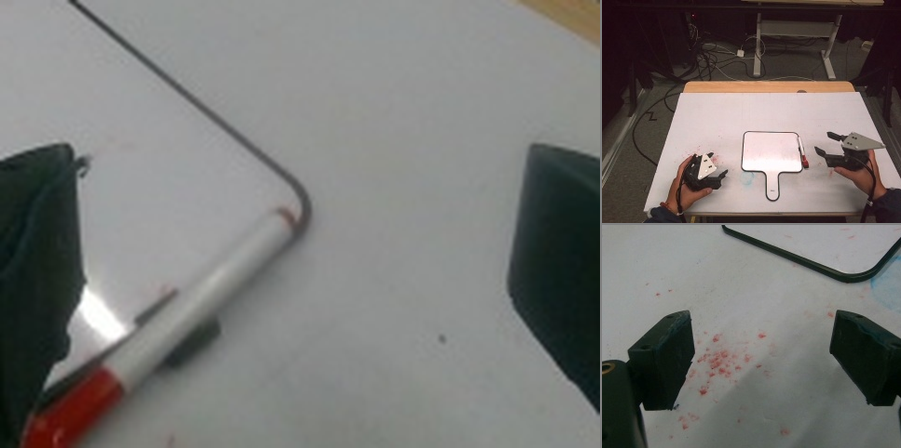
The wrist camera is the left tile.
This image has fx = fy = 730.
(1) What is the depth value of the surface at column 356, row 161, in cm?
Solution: 28.1cm
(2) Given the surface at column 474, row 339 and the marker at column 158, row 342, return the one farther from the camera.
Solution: The surface at column 474, row 339
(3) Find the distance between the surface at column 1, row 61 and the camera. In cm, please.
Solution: 26.4cm
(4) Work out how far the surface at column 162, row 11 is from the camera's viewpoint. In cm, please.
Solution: 31.7cm
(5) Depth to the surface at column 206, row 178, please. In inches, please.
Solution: 9.8in
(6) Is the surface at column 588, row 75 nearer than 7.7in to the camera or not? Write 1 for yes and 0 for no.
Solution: 0
